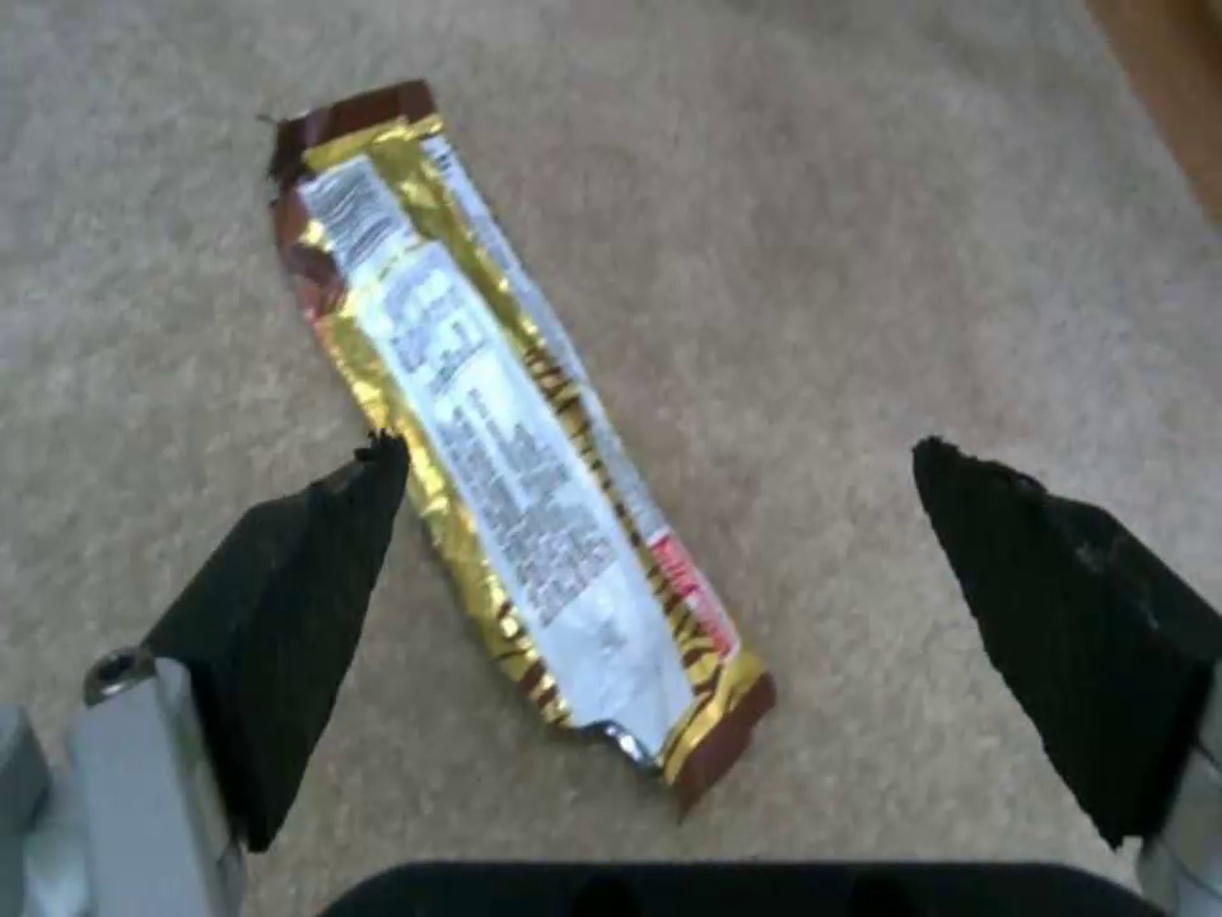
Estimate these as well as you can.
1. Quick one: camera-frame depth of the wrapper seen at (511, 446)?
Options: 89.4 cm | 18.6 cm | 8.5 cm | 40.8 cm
18.6 cm
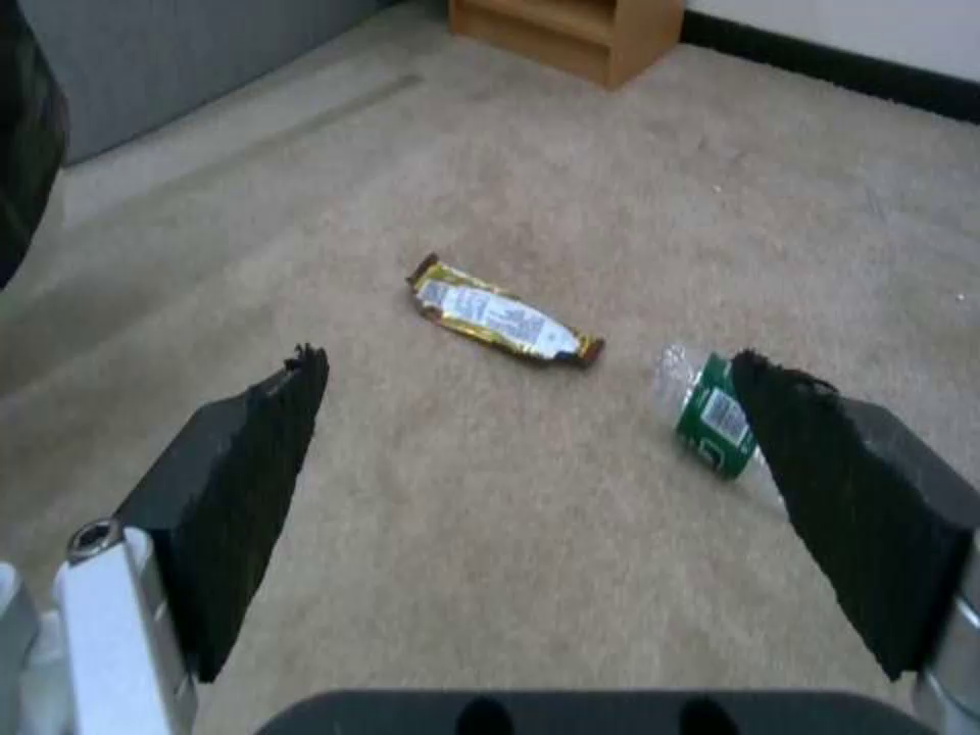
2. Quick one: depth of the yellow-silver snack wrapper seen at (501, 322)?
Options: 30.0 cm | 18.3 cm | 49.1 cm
49.1 cm
